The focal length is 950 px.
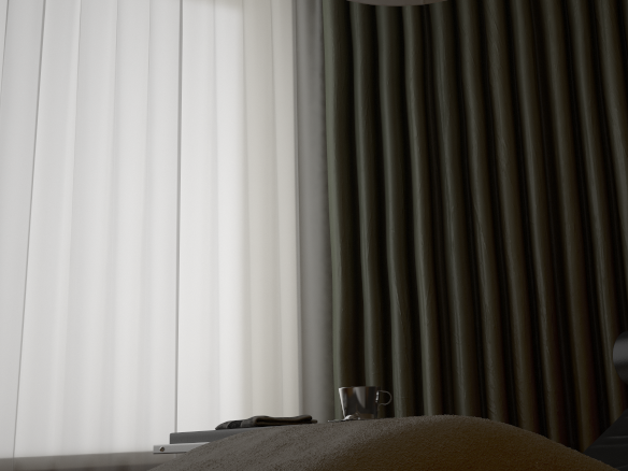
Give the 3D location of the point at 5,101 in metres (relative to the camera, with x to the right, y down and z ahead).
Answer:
(-0.90, -0.40, 2.86)

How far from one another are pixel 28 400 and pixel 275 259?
34.3 inches

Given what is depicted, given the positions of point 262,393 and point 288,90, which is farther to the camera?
point 288,90

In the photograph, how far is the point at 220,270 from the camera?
3.11m

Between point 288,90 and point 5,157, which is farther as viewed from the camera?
point 288,90

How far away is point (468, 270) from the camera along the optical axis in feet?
10.1

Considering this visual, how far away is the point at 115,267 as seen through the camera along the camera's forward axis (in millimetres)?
2925

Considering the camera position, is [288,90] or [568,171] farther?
[288,90]

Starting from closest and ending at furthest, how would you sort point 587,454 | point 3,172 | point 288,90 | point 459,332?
point 587,454 → point 3,172 → point 459,332 → point 288,90

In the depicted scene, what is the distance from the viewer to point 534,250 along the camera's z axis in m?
3.04

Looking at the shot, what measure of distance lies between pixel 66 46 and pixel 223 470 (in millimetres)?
2020

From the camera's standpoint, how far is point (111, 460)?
2.81 m

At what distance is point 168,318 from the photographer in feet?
9.77

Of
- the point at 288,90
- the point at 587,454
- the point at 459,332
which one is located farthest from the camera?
the point at 288,90

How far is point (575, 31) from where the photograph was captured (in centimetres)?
315

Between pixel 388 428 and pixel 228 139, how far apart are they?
2141 millimetres

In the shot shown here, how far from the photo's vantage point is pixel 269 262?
10.5 feet

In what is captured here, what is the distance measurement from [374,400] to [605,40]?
1637 millimetres

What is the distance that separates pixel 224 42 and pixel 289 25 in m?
0.28

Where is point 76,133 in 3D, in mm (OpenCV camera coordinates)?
(-720, -312, 2955)

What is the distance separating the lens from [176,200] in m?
3.06

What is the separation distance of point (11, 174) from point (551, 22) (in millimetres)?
1803

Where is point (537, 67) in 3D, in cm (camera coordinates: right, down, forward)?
(77, -58, 323)
